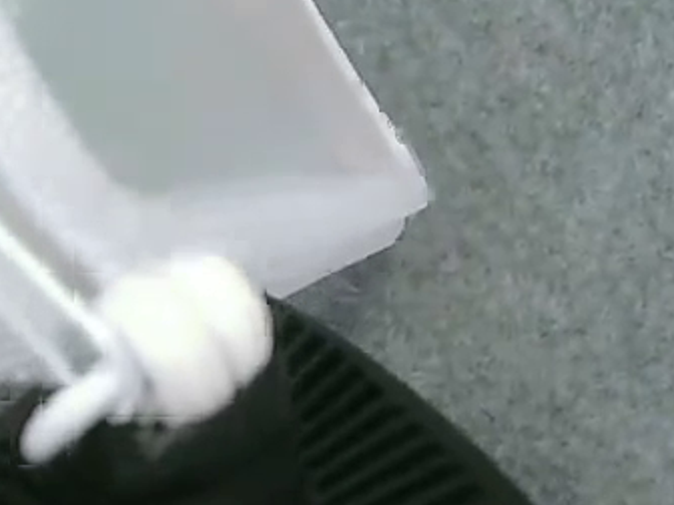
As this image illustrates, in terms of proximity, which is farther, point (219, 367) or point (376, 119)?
point (376, 119)

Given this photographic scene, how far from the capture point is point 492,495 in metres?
0.10

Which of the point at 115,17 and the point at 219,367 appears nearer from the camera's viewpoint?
the point at 219,367

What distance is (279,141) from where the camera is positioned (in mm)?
246

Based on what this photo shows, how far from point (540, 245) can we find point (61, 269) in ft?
0.77

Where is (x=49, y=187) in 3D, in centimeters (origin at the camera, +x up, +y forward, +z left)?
(0.7, 9.4, 3.0)

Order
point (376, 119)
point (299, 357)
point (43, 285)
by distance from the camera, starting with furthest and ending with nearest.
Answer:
point (376, 119)
point (299, 357)
point (43, 285)

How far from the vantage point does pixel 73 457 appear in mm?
95

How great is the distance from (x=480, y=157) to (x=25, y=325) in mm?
229

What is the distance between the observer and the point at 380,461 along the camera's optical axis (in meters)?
0.10

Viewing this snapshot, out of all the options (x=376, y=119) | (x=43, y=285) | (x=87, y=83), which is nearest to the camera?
(x=43, y=285)

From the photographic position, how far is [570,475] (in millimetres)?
309

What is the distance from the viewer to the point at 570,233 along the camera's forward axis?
0.31 meters

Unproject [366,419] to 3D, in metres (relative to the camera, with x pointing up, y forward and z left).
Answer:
(-0.019, 0.107, -0.003)

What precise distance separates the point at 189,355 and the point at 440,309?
207 mm

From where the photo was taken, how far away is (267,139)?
0.24 meters

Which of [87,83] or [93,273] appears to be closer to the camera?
[93,273]

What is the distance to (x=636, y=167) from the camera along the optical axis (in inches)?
12.71

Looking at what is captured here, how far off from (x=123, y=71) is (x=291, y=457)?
0.15 metres

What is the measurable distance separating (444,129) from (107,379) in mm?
222

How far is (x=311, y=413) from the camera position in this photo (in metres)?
0.11

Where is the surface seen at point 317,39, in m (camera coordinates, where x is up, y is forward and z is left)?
(0.064, 0.270, 0.006)

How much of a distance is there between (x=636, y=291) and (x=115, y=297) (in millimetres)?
259
